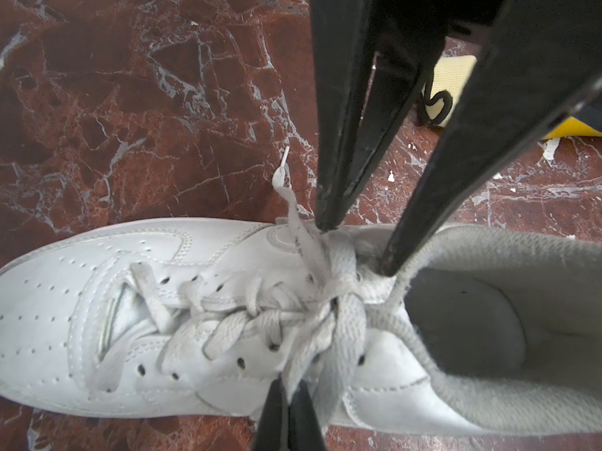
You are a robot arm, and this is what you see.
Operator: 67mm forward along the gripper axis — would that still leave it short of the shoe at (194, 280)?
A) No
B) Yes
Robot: A) No
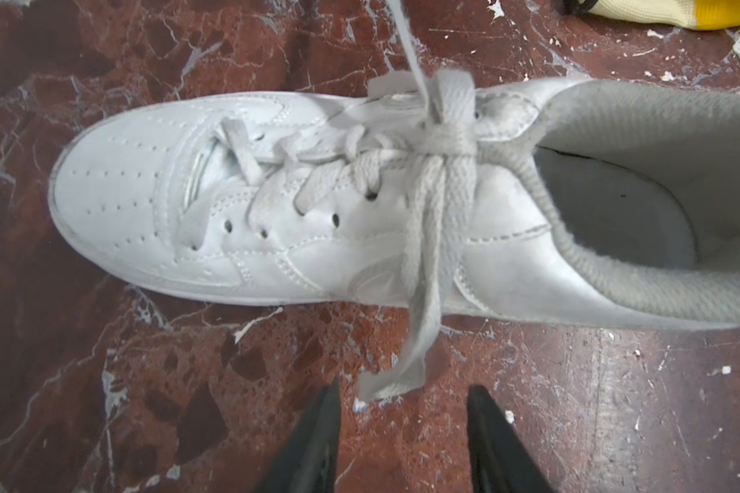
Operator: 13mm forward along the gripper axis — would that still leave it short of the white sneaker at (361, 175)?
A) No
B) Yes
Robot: B) Yes
